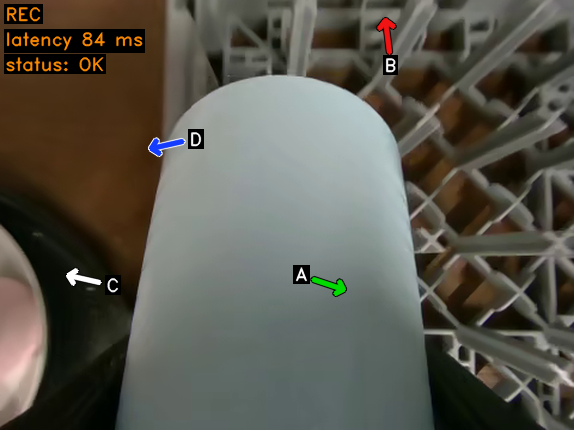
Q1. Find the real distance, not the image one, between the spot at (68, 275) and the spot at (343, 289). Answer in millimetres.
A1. 228 millimetres

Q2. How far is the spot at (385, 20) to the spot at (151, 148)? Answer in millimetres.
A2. 176 millimetres

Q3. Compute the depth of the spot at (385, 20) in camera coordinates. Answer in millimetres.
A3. 255 millimetres

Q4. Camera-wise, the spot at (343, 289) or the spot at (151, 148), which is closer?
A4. the spot at (343, 289)

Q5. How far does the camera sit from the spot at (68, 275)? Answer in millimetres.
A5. 242 millimetres

